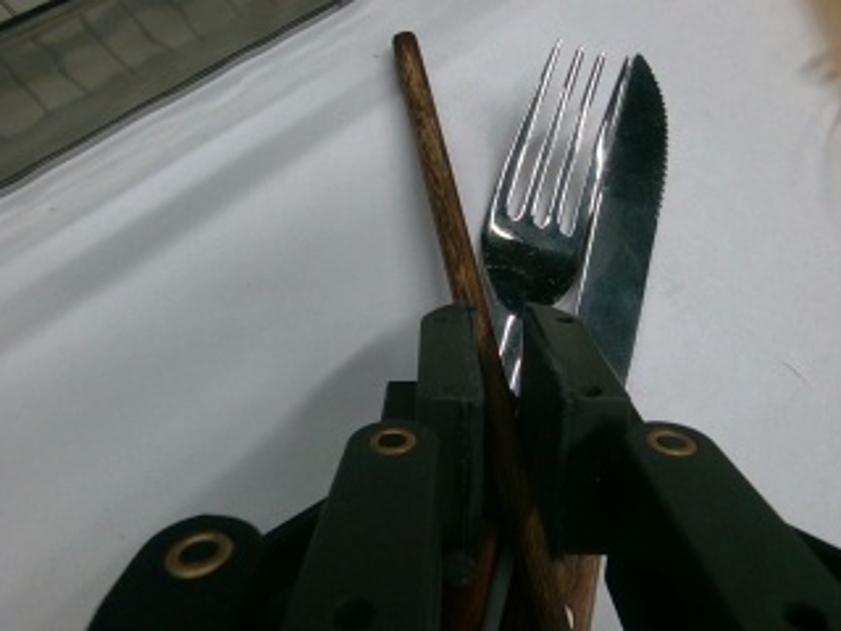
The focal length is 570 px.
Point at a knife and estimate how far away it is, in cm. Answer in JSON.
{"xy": [629, 195], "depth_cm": 13.9}
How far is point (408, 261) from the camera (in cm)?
12.8
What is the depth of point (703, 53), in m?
0.166
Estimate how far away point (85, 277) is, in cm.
11.7
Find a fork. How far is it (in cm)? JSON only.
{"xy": [534, 232], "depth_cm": 13.1}
